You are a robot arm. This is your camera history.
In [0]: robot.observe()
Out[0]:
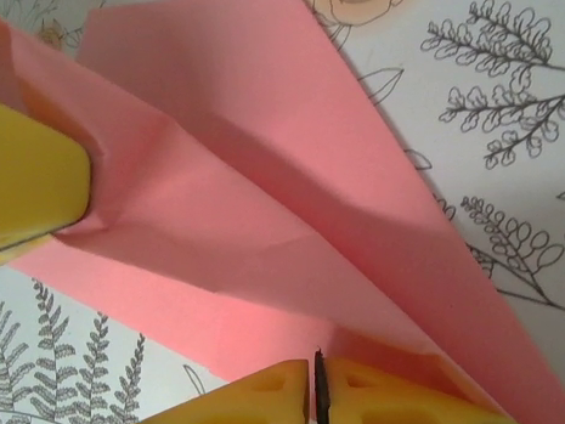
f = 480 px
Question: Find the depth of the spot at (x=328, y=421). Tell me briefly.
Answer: Approximately 2.7 inches.

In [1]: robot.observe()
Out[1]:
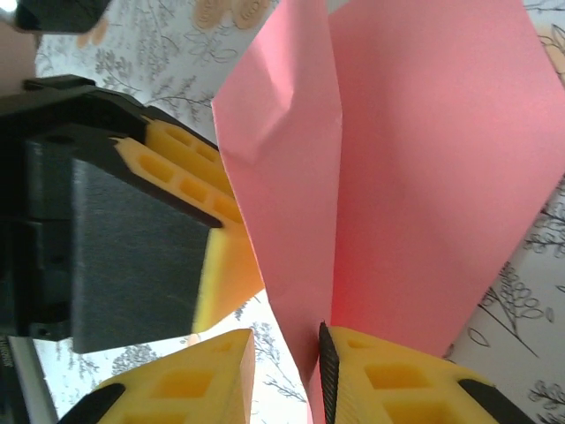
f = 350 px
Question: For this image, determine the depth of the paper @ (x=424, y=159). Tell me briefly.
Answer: About 4.7 inches from the camera.

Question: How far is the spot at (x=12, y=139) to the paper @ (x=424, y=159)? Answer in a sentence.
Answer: It comes to 4.7 inches.

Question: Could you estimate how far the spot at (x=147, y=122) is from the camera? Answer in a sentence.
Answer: I'd estimate 4.5 inches.

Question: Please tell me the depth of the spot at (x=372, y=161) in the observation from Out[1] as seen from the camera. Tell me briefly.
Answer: Estimated at 5.2 inches.

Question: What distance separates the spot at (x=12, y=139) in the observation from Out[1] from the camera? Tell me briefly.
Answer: 3.1 inches from the camera.

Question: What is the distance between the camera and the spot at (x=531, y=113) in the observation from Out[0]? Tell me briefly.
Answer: Depth: 3.2 inches.

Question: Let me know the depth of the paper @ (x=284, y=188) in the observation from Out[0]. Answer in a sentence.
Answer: That's 4.3 inches.

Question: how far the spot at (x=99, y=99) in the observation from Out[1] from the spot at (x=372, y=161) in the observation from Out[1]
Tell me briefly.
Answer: ~3.8 inches

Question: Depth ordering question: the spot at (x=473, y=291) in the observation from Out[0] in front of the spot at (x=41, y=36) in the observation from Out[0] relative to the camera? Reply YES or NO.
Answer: YES

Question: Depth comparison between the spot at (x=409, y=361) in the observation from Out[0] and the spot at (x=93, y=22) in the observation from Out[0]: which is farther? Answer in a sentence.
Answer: My answer is the spot at (x=93, y=22) in the observation from Out[0].

